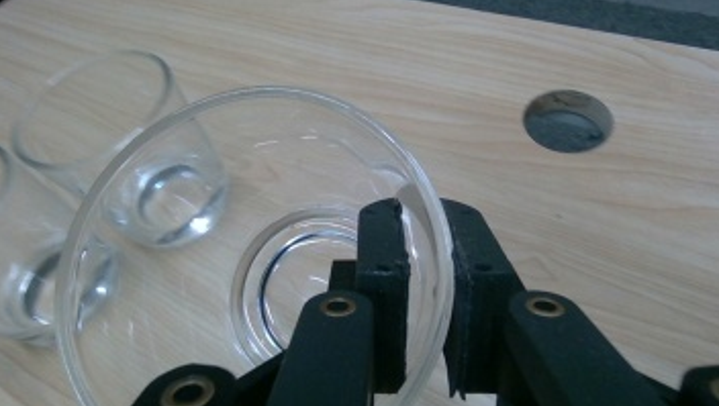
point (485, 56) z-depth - 296 millimetres
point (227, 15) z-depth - 379 millimetres
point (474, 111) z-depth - 270 millimetres
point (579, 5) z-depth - 1190 millimetres
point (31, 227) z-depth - 184 millimetres
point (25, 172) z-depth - 190 millimetres
